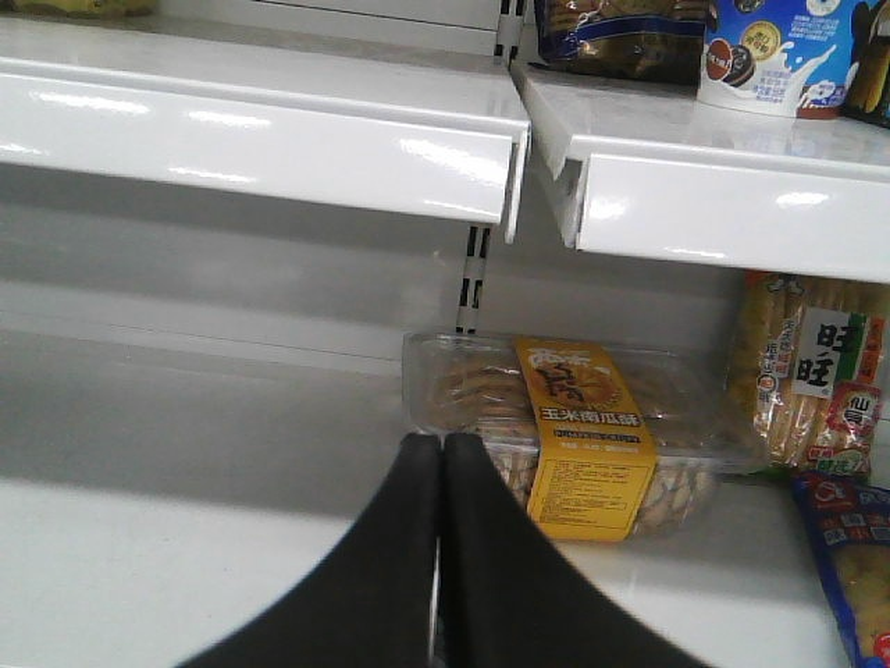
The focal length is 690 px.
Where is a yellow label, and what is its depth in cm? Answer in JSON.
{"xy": [598, 446], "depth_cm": 42.5}
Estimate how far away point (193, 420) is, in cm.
56.4
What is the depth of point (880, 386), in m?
0.54
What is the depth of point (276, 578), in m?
0.42
